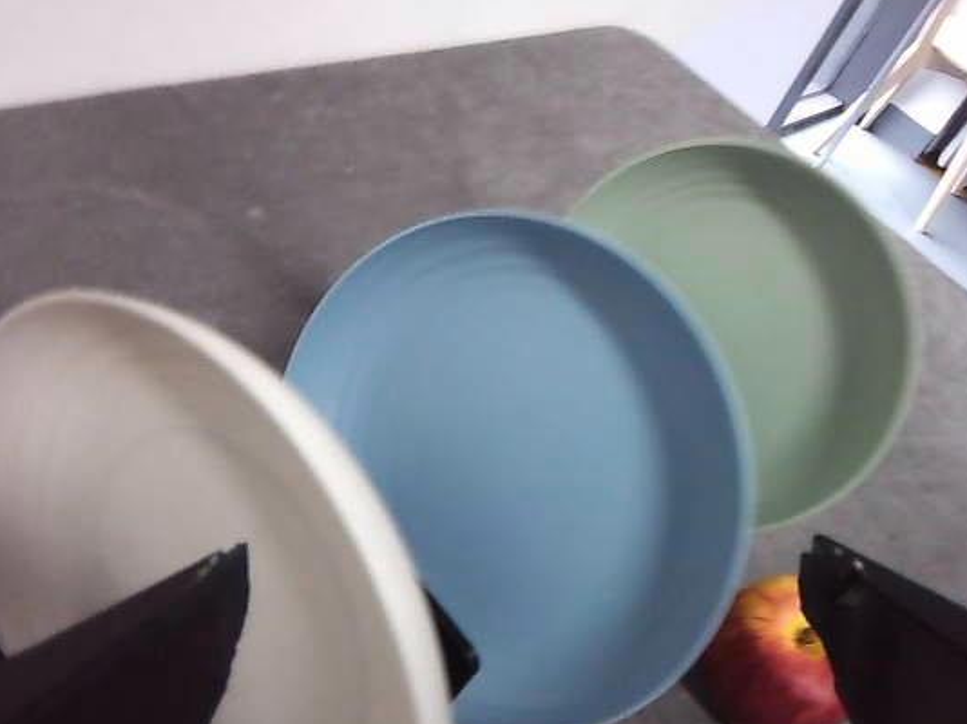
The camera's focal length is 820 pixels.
Which direction in the image, down or up, should the green plate at (x=779, y=263) be moved toward the apple?
A) up B) down
Answer:
B)
From the camera's view, is my hand to the left of the apple?
A) No B) Yes
Answer:
B)
fingertips short of the green plate at (x=779, y=263) after moving the gripper 4.9 inches forward?
A) Yes B) No
Answer:
A)
Tell me: which way should the gripper move sideways to line up with the green plate at (x=779, y=263), left or right?
A) right B) left
Answer:
A)
